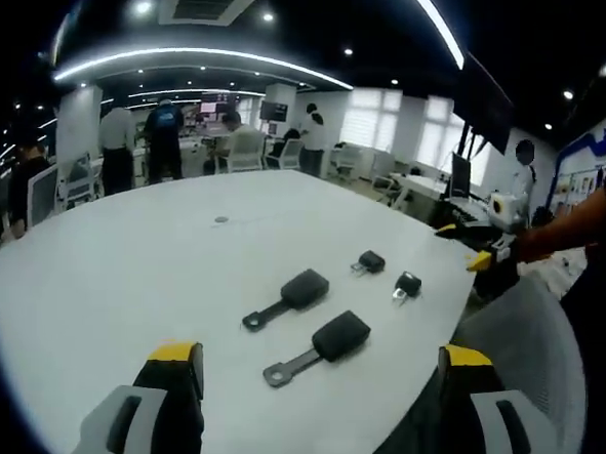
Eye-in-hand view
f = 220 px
1. Tell me whether pixel (344,391) is closer to the camera than pixel (461,250). (Y/N)
Y.
2. camera to pixel (369,175) distance pls
Roughly is fine.
It's about 4.6 m away.
3. Looking at this photo, what's the depth of pixel (394,92)? Roughly is fine.
About 3.9 m.
4. Determine the distance from pixel (309,165) to pixel (293,428). Roughly is fine.
Straight line: 4.0 m.
5. How far is pixel (482,166) from where the picture was taken? Roughly is fine.
Roughly 2.8 m.
6. What's the depth to pixel (309,165)? Roughly is fine.
3.9 m from the camera.
7. Pixel (293,428) is less than 0.3 m from camera, true? (Y/N)
Y.
8. Not the pixel distance, the real one: how far is pixel (369,175) from pixel (344,391)? Roughly is fine.
Best guess: 4.8 m.
